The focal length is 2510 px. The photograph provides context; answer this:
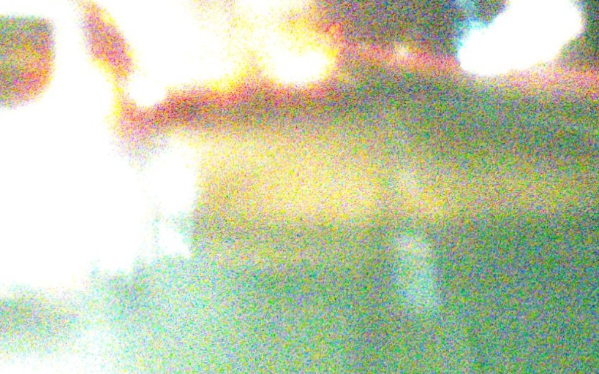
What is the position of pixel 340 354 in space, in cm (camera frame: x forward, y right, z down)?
(1241, 20, 82)

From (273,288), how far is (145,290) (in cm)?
438

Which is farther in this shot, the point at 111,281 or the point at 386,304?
the point at 386,304

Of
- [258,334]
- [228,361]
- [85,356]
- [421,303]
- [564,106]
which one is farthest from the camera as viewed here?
[564,106]

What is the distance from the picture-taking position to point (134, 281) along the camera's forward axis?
1158cm

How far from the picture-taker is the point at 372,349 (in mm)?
12648

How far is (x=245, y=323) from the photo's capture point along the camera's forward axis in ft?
44.0

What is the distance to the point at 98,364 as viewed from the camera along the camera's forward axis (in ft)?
37.7

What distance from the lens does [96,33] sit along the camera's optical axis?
1227 centimetres

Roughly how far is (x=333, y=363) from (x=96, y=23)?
2032 millimetres

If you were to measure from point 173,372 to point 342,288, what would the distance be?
13.4ft

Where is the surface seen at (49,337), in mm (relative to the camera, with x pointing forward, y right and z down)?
(11331, -1119, 669)

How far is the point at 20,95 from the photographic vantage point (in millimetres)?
11339

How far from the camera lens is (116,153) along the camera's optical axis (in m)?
12.3

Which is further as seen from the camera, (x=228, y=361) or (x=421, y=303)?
(x=421, y=303)

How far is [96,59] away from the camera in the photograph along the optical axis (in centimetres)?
1205

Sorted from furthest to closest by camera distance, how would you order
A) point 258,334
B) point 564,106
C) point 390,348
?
point 564,106 > point 258,334 > point 390,348

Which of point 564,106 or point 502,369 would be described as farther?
point 564,106

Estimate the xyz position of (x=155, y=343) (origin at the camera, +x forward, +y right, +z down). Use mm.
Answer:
(12615, -718, 779)

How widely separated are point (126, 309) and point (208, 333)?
6.84ft

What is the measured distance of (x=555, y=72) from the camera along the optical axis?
7753 cm

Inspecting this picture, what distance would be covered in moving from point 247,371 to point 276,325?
1.99m

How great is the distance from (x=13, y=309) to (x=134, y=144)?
5.26ft
